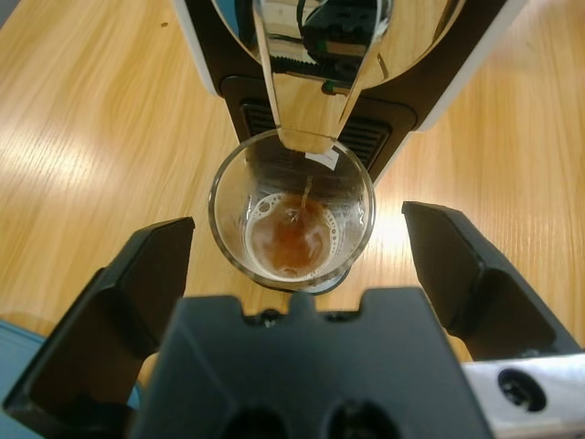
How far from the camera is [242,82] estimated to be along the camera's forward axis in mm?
111

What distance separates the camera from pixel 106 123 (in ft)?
0.809

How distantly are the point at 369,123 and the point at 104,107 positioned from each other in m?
0.259

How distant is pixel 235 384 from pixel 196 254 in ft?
0.624

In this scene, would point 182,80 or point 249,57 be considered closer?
point 249,57

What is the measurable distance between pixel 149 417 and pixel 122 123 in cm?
28.1

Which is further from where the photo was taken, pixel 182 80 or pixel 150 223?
pixel 182 80

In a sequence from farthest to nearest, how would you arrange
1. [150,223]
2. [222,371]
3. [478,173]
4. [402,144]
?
[478,173] > [150,223] > [402,144] > [222,371]

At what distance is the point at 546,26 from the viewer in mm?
297

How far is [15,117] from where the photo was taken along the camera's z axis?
0.246 metres

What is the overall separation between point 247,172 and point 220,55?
0.047m

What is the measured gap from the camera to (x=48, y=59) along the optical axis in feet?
0.864

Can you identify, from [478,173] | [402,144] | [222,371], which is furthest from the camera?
[478,173]

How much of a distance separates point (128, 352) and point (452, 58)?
134 millimetres

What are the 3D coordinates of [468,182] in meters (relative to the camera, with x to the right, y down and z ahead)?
(0.152, -0.049, 0.242)

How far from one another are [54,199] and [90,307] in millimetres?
228

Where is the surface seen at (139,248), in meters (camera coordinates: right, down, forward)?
(-0.049, 0.003, 0.083)

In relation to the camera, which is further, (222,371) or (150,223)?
(150,223)

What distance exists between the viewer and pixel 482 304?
7.7 cm

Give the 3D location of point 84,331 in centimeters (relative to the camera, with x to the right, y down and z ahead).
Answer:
(-5.1, 2.2, 6.4)

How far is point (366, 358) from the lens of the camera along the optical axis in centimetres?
4.6

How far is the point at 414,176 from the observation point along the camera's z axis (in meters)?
0.242

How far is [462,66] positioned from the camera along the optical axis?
88mm
